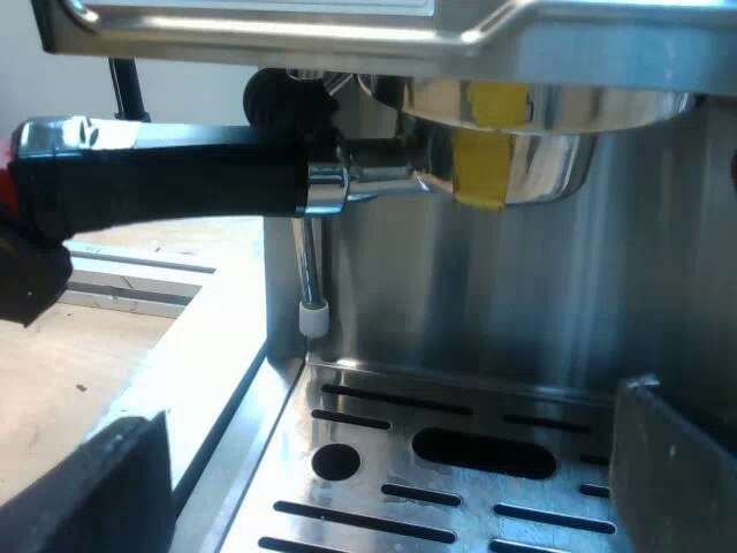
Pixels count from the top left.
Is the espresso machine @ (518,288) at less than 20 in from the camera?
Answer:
yep
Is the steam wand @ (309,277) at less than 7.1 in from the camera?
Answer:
nope
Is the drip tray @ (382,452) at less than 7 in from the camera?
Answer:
nope
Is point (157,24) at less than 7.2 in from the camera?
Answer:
yep
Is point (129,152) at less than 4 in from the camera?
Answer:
nope
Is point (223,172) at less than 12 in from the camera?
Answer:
yep
